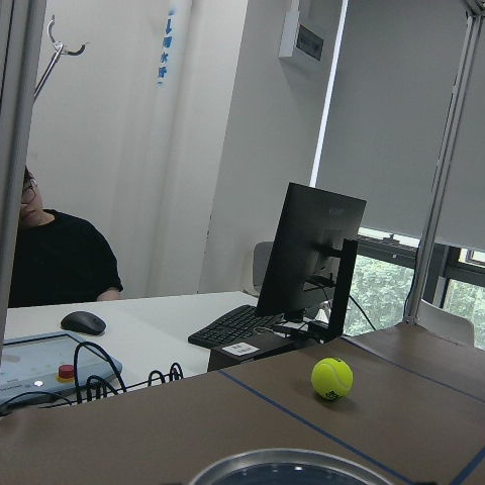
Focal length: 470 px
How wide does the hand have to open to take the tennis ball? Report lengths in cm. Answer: around 6.8 centimeters
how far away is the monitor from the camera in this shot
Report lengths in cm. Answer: around 122.8 centimeters
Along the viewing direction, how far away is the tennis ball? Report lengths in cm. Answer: around 76.4 centimeters
